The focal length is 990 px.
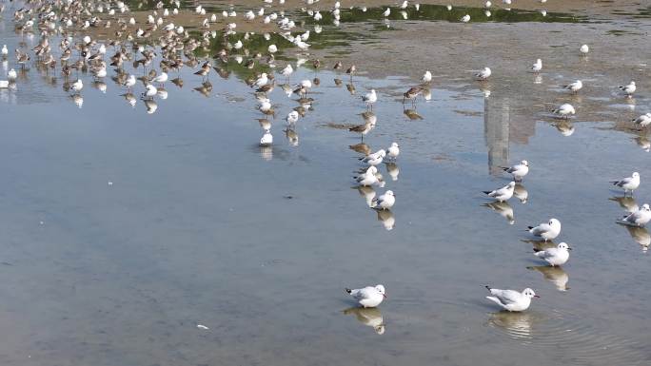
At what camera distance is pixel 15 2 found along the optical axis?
64750 mm

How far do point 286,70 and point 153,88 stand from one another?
5207mm

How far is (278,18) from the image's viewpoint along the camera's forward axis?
5316 centimetres

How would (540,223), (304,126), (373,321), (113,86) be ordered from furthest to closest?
(113,86), (304,126), (540,223), (373,321)

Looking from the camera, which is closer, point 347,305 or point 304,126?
point 347,305

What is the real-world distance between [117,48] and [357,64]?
476 inches

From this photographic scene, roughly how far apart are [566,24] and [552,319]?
36.0 m

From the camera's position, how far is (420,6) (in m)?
57.1

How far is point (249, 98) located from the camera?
3150cm

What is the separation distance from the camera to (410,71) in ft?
116

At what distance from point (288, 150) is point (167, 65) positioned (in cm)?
1373

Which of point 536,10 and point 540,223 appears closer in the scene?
point 540,223

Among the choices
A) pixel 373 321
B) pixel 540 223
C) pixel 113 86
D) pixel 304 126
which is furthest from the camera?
pixel 113 86

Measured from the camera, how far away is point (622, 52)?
127 feet

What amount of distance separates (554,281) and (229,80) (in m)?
20.9

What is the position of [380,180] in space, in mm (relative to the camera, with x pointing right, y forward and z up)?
(1223, 22062, 64)

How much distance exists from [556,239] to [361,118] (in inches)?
421

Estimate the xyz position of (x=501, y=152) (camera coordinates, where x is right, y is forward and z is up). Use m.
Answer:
(4.25, 23.91, 0.74)

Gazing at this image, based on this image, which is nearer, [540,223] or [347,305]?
[347,305]

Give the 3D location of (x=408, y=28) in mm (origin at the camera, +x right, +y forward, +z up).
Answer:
(4082, 48406, 7605)

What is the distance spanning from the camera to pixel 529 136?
2575 centimetres

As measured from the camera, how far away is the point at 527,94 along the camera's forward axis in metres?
30.8

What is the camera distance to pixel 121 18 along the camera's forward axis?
53562mm
